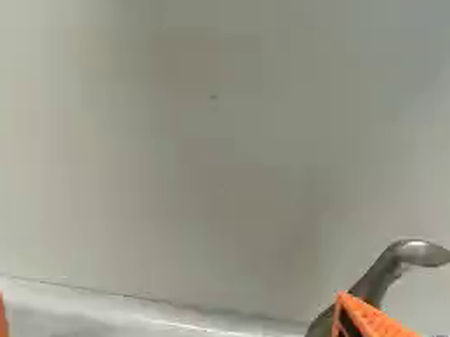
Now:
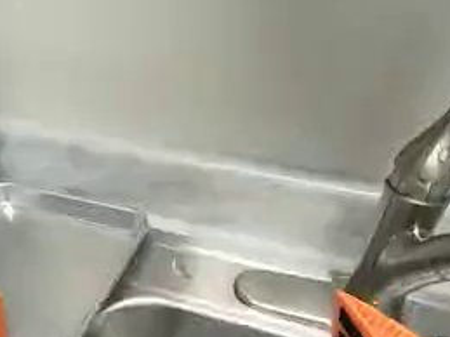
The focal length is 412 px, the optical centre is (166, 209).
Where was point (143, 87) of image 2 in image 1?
[29, 227]
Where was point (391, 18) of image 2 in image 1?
[288, 159]
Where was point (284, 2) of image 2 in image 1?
[170, 143]
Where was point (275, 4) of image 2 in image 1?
[161, 144]
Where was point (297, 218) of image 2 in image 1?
out of view
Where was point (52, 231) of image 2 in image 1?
out of view
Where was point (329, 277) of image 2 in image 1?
out of view
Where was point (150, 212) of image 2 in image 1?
out of view
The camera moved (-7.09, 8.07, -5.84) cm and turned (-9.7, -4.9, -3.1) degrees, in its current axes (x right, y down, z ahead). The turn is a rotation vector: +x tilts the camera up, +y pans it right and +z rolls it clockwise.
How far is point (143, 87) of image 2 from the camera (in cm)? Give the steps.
Same point in image 1: (29, 227)
Lens distortion: small
With the camera's turn undone = (29, 227) rotated by (9.7, 4.9, 3.1) degrees = (67, 151)
Shift in x = 67 - 143 = -76 px
Pixels from centre = 67 - 166 = -99 px
Depth = (focal length × move right - pixels from centre × move ahead) / shift = (412 × (-7.09) - (-99) × (-5.84)) / (-76) = (-2921.08 - 578.16) / (-76) = -3499.24 / (-76) = 46.0 cm
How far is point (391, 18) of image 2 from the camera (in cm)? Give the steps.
Same point in image 1: (288, 159)
Lens distortion: small
With the camera's turn undone = (288, 159) rotated by (9.7, 4.9, 3.1) degrees = (337, 92)
Shift in y = 92 - 18 = 74 px
Pixels from centre = 92 - 209 = -117 px
Depth = (focal length × move down - pixels from centre × move ahead) / shift = (412 × 8.07 - (-117) × (-5.84)) / 74 = (3324.84 - 683.28) / 74 = 2641.56 / 74 = 35.7 cm
